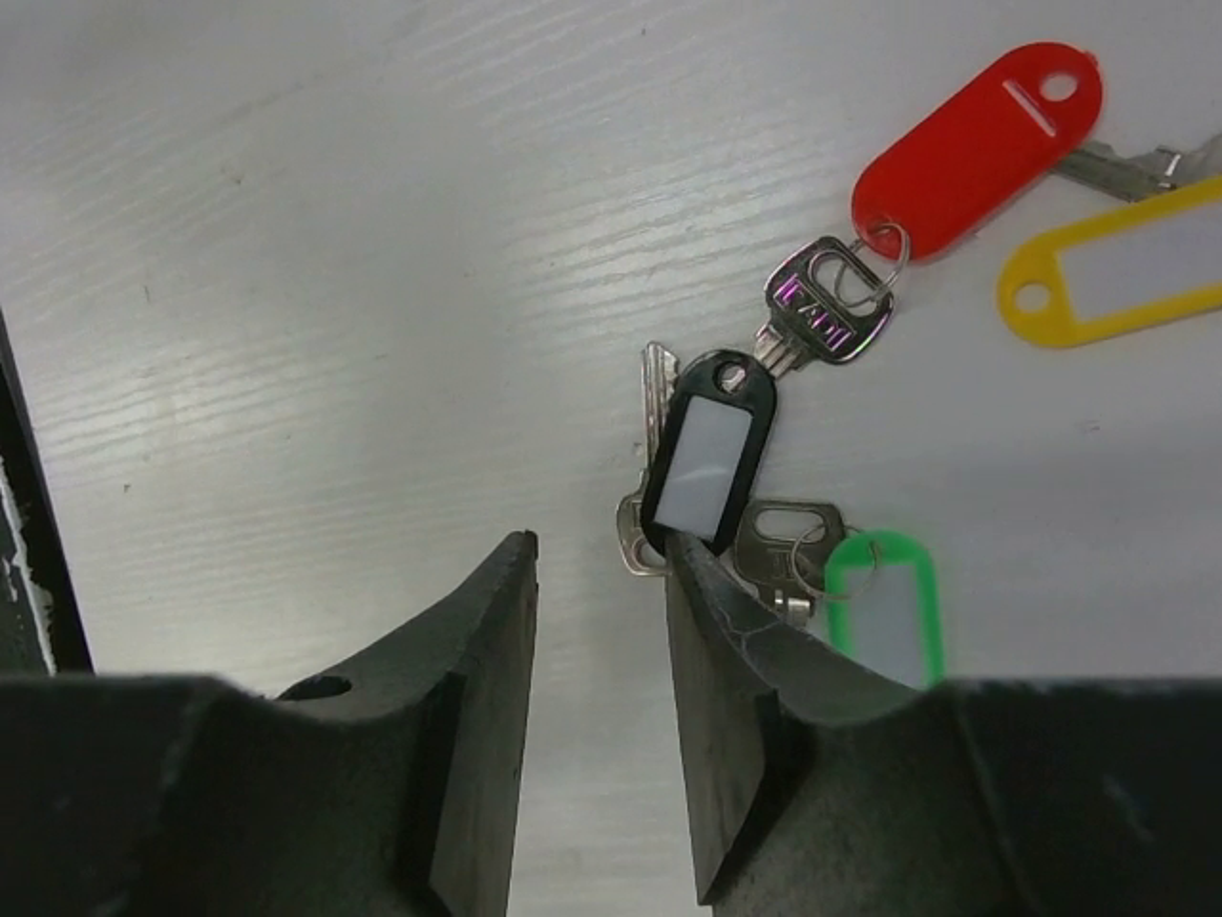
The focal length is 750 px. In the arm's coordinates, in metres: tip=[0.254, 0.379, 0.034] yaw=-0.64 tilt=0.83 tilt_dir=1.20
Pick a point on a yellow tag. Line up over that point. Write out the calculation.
Yellow tag: at (1131, 268)
Spot straight below the gripper: (631, 524)
Gap right in the picture ≈ 0.096 m
Gap up in the picture ≈ 0.054 m
Picture right, in the arm's axes = (cos(yaw), sin(yaw)) = (cos(-0.64), sin(-0.64)) = (0.802, -0.597)
Picture up, in the arm's axes = (-sin(yaw), cos(yaw)) = (0.597, 0.802)
Move = gap right × picture right + gap up × picture up = 0.096 × (0.802, -0.597) + 0.054 × (0.597, 0.802) = (0.109, -0.014) m
New position = tip + move = (0.254, 0.379) + (0.109, -0.014) = (0.363, 0.365) m
Distance to move = √(0.109² + (-0.014)²) = 0.110 m
Lined up before moving (within 0.02 m)? 0.110 ≥ 0.02, so no
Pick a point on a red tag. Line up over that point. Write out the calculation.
Red tag: at (1028, 109)
Spot straight below the gripper: (631, 524)
Gap right in the picture ≈ 0.077 m
Gap up in the picture ≈ 0.082 m
Picture right, in the arm's axes = (cos(yaw), sin(yaw)) = (cos(-0.64), sin(-0.64)) = (0.802, -0.597)
Picture up, in the arm's axes = (-sin(yaw), cos(yaw)) = (0.597, 0.802)
Move = gap right × picture right + gap up × picture up = 0.077 × (0.802, -0.597) + 0.082 × (0.597, 0.802) = (0.111, 0.020) m
New position = tip + move = (0.254, 0.379) + (0.111, 0.020) = (0.365, 0.399) m
Distance to move = √(0.111² + 0.020²) = 0.113 m
Lined up before moving (within 0.02 m)? 0.113 ≥ 0.02, so no
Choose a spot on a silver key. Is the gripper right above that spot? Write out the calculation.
Silver key: at (659, 363)
Spot straight below the gripper: (631, 524)
Gap right in the picture ≈ 0.006 m
Gap up in the picture ≈ 0.037 m
Picture right, in the arm's axes = (cos(yaw), sin(yaw)) = (cos(-0.64), sin(-0.64)) = (0.802, -0.597)
Picture up, in the arm's axes = (-sin(yaw), cos(yaw)) = (0.597, 0.802)
Move = gap right × picture right + gap up × picture up = 0.006 × (0.802, -0.597) + 0.037 × (0.597, 0.802) = (0.027, 0.026) m
New position = tip + move = (0.254, 0.379) + (0.027, 0.026) = (0.281, 0.405) m
Distance to move = √(0.027² + 0.026²) = 0.037 m
Lined up (within 0.02 m)? 0.037 ≥ 0.02, so no
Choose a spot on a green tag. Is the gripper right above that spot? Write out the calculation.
Green tag: at (884, 625)
Spot straight below the gripper: (631, 524)
Gap right in the picture ≈ 0.056 m
Gap up in the picture ≈ -0.018 m
Picture right, in the arm's axes = (cos(yaw), sin(yaw)) = (cos(-0.64), sin(-0.64)) = (0.802, -0.597)
Picture up, in the arm's axes = (-sin(yaw), cos(yaw)) = (0.597, 0.802)
Move = gap right × picture right + gap up × picture up = 0.056 × (0.802, -0.597) + (-0.018) × (0.597, 0.802) = (0.034, -0.048) m
New position = tip + move = (0.254, 0.379) + (0.034, -0.048) = (0.288, 0.331) m
Distance to move = √(0.034² + (-0.048)²) = 0.059 m
Lined up (within 0.02 m)? 0.059 ≥ 0.02, so no
